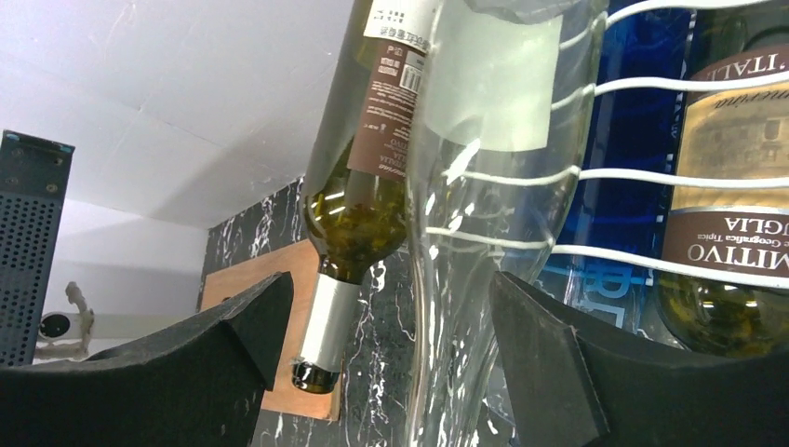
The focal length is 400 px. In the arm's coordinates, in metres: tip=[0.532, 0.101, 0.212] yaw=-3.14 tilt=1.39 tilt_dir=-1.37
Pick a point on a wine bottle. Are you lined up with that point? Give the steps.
Wine bottle: pixel (727, 223)
Spot straight below the gripper: (463, 299)
Error right in the image ≈ 0.093 m
Error up in the image ≈ 0.027 m
Image right, in the arm's axes = (cos(yaw), sin(yaw)) = (cos(-3.14), sin(-3.14)) = (-1.000, -0.002)
Image up, in the arm's axes = (-sin(yaw), cos(yaw)) = (0.002, -1.000)
Move = error right × image right + error up × image up = 0.093 × (-1.000, -0.002) + 0.027 × (0.002, -1.000) = (-0.093, -0.027) m
Target = tip + move = (0.532, 0.101) + (-0.093, -0.027) = (0.439, 0.074) m
Distance to move = √((-0.093)² + (-0.027)²) = 0.097 m
Lined up (within 0.02 m)? 0.097 ≥ 0.02, so no
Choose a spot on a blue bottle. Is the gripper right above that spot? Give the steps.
Blue bottle: pixel (617, 209)
Spot straight below the gripper: (463, 299)
Error right in the image ≈ 0.036 m
Error up in the image ≈ 0.078 m
Image right, in the arm's axes = (cos(yaw), sin(yaw)) = (cos(-3.14), sin(-3.14)) = (-1.000, -0.002)
Image up, in the arm's axes = (-sin(yaw), cos(yaw)) = (0.002, -1.000)
Move = error right × image right + error up × image up = 0.036 × (-1.000, -0.002) + 0.078 × (0.002, -1.000) = (-0.036, -0.078) m
Target = tip + move = (0.532, 0.101) + (-0.036, -0.078) = (0.496, 0.023) m
Distance to move = √((-0.036)² + (-0.078)²) = 0.086 m
Lined up (within 0.02 m)? 0.086 ≥ 0.02, so no
